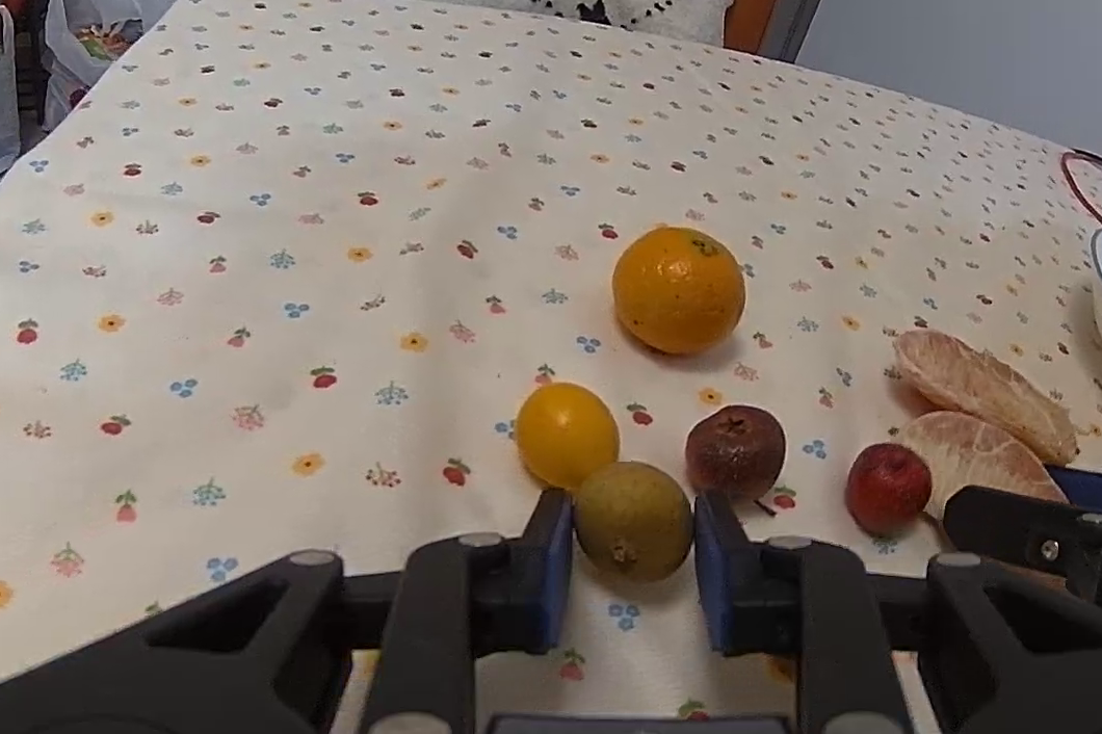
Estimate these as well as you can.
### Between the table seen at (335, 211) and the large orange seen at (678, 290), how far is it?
11.8cm

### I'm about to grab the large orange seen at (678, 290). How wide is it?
4.0cm

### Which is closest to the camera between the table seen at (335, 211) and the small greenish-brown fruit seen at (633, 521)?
the small greenish-brown fruit

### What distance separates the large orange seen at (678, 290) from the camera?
22.1cm

